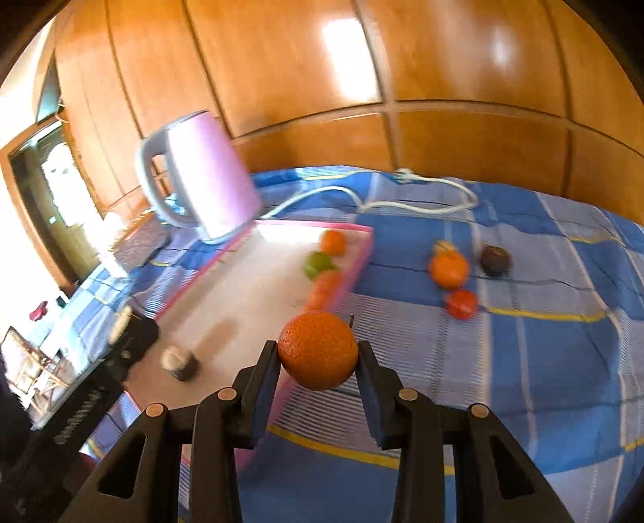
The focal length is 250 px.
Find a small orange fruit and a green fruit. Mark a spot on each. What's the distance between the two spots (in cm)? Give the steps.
Small orange fruit: pixel (333, 243), depth ≈ 28.7 cm
Green fruit: pixel (318, 264), depth ≈ 26.0 cm
Offset in the image plane ≈ 3.2 cm
Depth offset = 28.7 − 26.0 = 2.7 cm
Straight-line distance = √(offset in the image plane² + depth offset²) = √(3.2² + 2.7²) = 4.2 cm
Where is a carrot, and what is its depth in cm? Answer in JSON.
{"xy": [322, 292], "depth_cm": 22.2}
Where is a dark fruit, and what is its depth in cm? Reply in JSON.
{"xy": [495, 261], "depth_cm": 21.5}
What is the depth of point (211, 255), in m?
0.40
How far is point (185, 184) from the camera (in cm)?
35.2
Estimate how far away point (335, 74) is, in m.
0.35
